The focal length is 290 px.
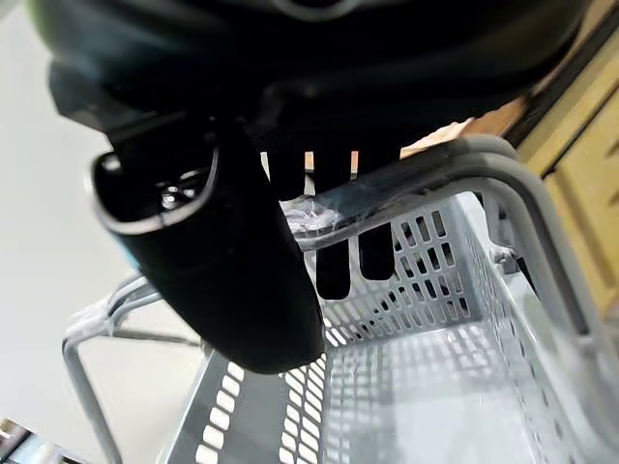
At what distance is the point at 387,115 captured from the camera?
0.060m

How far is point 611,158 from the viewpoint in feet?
1.845

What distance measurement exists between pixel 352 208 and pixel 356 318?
1.004 feet

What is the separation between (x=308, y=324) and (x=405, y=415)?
30.0cm

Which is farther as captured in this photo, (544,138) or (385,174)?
(544,138)

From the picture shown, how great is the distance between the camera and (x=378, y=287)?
13.43 inches

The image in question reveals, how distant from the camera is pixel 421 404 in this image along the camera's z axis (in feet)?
1.017

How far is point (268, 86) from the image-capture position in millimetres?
52

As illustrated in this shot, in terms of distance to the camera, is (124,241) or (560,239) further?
(560,239)

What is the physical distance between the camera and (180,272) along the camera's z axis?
59mm

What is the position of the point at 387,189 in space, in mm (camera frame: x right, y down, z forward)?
(24, -15, 87)

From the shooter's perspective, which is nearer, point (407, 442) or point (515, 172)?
point (515, 172)

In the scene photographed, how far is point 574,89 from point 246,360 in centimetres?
68.1

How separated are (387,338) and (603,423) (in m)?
0.289

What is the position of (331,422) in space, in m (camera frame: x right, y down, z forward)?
(0.027, 0.213, 0.341)

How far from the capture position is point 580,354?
8.6cm

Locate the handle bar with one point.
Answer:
(456,166)

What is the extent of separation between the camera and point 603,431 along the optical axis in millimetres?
95
